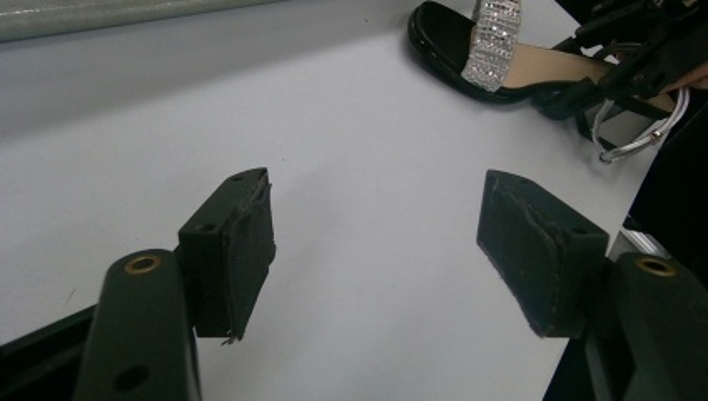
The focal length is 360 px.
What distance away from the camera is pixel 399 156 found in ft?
0.708

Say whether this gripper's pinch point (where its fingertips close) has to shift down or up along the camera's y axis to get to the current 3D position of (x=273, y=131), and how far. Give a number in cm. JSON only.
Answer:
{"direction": "up", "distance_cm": 3.1}

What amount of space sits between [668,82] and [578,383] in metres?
0.211

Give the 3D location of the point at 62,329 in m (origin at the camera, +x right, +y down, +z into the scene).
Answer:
(-0.051, 0.022, 0.062)

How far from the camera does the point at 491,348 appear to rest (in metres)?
0.178

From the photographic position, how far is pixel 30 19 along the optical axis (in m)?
0.155

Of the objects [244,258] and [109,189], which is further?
[109,189]

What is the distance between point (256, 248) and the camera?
0.091 meters

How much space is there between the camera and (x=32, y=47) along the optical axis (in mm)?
156

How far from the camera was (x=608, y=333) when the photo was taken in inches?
2.71

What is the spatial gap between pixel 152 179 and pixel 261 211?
8.1cm

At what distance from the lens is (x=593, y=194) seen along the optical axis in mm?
285

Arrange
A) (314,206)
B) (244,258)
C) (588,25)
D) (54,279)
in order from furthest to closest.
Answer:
1. (588,25)
2. (314,206)
3. (54,279)
4. (244,258)

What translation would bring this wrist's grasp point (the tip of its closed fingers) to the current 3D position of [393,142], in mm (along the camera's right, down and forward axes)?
(19, -30, 111)

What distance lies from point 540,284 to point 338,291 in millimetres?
94

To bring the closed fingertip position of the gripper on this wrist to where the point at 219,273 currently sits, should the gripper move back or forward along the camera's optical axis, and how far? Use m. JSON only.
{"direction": "back", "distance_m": 0.034}

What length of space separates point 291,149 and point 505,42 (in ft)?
0.594

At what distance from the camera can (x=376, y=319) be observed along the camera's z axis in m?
0.160

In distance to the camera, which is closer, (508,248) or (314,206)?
(508,248)

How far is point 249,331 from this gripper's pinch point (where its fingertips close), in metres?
0.076

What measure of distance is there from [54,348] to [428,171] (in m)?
0.190

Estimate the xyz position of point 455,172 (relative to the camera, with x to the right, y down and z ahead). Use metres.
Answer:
(0.064, -0.018, 0.229)

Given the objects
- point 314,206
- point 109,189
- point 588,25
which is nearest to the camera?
point 109,189

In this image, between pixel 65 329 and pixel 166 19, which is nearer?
pixel 65 329

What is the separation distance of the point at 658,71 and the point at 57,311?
0.353m

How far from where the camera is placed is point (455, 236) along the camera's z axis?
20.3 centimetres

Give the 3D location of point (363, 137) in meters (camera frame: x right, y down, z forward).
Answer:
(0.005, -0.037, 0.211)
